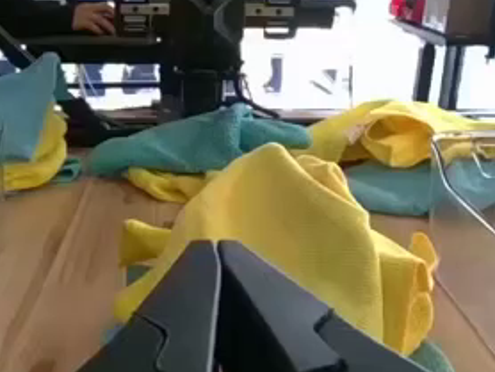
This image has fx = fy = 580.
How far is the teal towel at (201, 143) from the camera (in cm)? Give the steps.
Actual span ≈ 22.4 cm
Edges: (91, 172), (282, 122)
Span in pixels = sqrt((282 - 91)^2 + (172 - 122)^2) = 197 px
Depth = focal length * actual span / span in pixels = 580 * 22.4 / 197 = 65.9 cm
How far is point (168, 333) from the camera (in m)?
0.07
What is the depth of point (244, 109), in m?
0.67
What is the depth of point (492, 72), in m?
2.67
